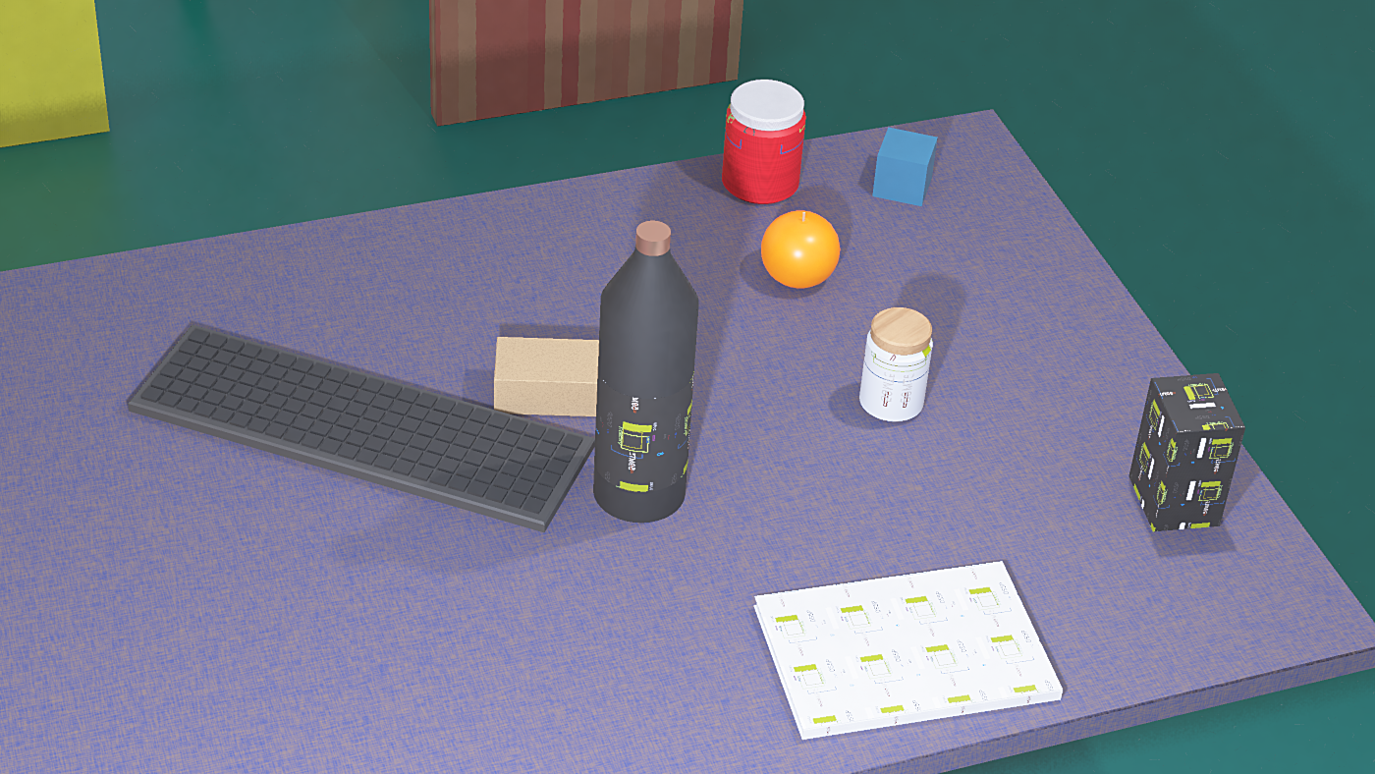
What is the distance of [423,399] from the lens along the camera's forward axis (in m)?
2.485

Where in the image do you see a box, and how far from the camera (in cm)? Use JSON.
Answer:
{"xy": [1185, 452], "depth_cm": 235.7}

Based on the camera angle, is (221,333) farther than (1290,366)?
No

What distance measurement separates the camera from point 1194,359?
376.8 centimetres

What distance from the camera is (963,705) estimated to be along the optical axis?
222.7 centimetres

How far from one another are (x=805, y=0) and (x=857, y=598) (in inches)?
90.75

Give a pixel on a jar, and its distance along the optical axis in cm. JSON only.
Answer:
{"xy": [896, 364], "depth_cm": 246.6}

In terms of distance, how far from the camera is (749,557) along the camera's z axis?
236.8 centimetres

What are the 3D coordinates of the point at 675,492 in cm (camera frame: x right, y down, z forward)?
(-1.1, 9.9, 239.0)

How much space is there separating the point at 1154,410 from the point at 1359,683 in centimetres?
105.8

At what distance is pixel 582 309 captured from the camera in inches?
103.47

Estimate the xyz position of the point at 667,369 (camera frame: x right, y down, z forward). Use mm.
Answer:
(-18, -15, 2276)

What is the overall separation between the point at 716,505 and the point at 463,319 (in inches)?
14.39

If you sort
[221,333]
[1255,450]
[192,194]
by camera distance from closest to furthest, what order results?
1. [221,333]
2. [1255,450]
3. [192,194]

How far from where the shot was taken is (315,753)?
216.3 cm

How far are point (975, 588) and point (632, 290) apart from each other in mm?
423

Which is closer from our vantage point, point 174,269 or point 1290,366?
point 174,269

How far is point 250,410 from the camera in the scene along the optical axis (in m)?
2.460

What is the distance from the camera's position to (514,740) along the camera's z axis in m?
2.186
